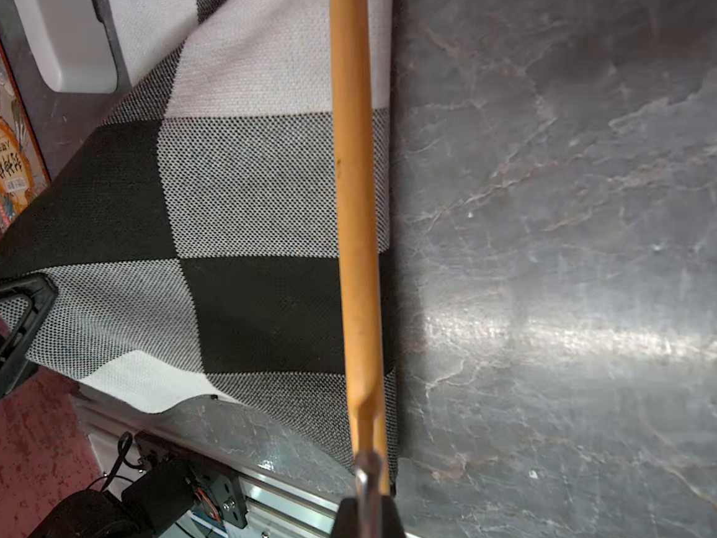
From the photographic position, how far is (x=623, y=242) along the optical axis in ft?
0.59

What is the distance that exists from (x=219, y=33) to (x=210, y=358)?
0.595ft

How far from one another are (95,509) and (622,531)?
0.46 metres

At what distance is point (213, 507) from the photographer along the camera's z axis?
46.6cm

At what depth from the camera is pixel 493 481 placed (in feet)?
0.84

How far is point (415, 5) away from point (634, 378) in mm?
192

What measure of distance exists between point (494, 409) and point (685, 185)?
0.14m

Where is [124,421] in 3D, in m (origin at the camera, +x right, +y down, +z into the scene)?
(-0.321, 0.197, 0.573)

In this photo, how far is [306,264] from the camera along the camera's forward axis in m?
0.24

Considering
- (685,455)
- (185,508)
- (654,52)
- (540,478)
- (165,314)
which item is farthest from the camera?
(185,508)

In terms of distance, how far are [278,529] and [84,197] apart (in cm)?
34.6

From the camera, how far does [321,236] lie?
0.24m

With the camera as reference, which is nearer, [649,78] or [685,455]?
[649,78]

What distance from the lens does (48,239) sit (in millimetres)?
249

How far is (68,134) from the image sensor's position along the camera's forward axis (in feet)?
1.38

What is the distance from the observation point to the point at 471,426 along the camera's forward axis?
0.825 feet

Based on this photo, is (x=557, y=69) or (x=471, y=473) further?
(x=471, y=473)

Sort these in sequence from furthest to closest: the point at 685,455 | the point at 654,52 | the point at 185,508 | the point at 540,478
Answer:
the point at 185,508 → the point at 540,478 → the point at 685,455 → the point at 654,52

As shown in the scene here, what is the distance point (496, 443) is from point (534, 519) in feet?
0.17

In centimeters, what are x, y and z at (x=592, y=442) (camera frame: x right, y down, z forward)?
(12.2, 8.4, 21.3)

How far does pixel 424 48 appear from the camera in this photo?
0.658ft

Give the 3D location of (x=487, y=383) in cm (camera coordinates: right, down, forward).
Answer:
(7.4, 6.2, 23.7)

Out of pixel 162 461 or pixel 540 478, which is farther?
pixel 162 461
